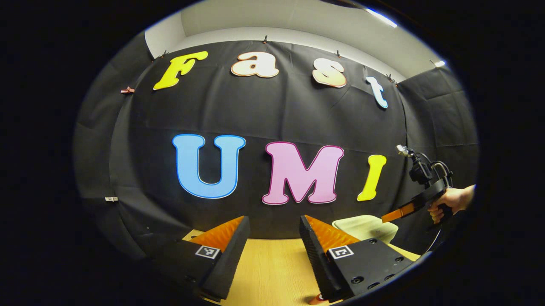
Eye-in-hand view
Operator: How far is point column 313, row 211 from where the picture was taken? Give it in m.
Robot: about 0.578 metres
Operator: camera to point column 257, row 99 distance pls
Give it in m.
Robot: about 0.515 metres
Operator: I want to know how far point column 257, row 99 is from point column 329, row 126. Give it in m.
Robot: about 0.340 metres
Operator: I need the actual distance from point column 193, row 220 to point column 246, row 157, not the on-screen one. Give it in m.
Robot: about 0.488 metres
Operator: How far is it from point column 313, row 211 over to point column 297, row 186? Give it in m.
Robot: about 0.174 metres
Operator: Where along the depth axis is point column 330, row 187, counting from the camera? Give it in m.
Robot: about 0.563 metres
